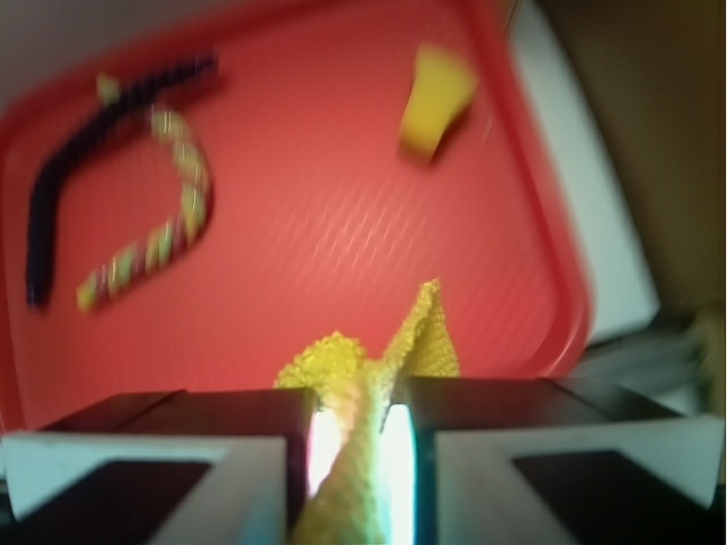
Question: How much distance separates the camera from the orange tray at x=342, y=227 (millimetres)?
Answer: 266

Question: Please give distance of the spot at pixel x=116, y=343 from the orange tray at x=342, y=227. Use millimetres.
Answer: 189

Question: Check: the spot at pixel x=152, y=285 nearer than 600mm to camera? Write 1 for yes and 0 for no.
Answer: 1

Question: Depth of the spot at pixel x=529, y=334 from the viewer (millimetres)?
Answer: 248

